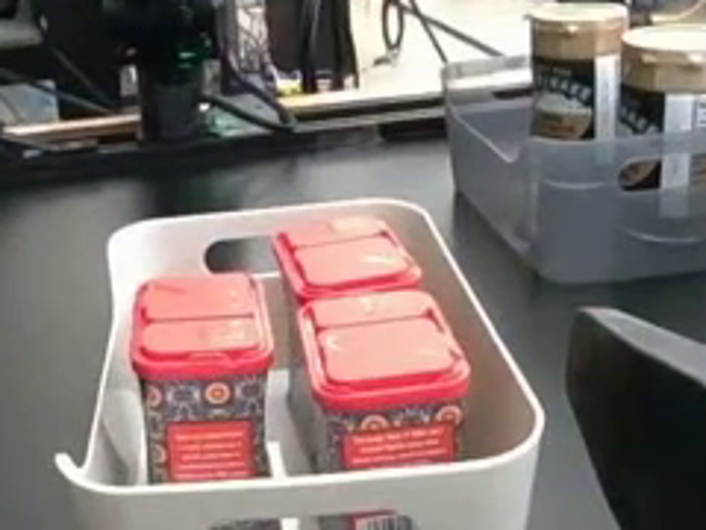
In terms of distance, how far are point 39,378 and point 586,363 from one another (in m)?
0.376

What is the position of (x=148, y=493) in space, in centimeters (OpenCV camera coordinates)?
(-5.5, 6.0, 25.3)

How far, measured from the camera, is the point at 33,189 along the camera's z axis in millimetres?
689

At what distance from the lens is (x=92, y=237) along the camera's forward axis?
600 millimetres

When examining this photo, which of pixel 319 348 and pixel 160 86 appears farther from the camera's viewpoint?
pixel 160 86

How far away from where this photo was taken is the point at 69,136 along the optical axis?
77.8 centimetres

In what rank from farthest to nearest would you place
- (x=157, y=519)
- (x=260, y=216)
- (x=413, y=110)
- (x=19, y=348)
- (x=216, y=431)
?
(x=413, y=110) > (x=19, y=348) > (x=260, y=216) > (x=216, y=431) > (x=157, y=519)

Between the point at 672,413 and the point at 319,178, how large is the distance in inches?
24.11

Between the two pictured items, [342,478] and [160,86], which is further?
[160,86]

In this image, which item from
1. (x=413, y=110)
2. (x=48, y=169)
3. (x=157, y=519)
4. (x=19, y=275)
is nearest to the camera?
(x=157, y=519)

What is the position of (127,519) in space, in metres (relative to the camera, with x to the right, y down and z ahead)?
(-0.061, 0.069, 0.258)

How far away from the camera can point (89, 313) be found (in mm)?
504

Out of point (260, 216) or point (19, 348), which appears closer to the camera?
point (260, 216)

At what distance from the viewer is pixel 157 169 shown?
72.5 cm

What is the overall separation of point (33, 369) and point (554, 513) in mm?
244

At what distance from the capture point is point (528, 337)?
0.481 meters

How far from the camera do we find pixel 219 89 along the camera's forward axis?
79.8cm

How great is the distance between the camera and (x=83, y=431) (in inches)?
15.84

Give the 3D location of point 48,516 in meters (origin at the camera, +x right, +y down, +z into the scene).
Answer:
(-0.114, 0.094, 0.353)

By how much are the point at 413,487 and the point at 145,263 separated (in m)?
0.202

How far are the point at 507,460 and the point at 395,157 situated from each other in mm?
493

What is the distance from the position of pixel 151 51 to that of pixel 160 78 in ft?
0.072

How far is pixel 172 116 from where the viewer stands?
2.413ft
